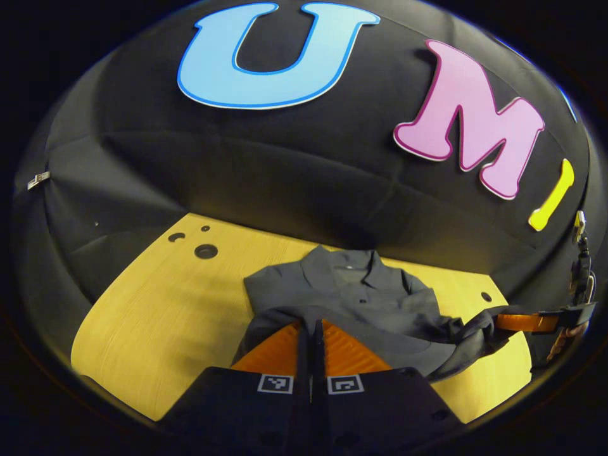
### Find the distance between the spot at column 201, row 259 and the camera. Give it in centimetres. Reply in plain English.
Looks like 37.9 centimeters.

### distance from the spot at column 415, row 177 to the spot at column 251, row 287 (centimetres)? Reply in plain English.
About 36.8 centimeters.

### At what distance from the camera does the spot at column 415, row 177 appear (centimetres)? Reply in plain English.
Depth: 31.7 centimeters.

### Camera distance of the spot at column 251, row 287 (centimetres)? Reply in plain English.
Maybe 33.6 centimeters.

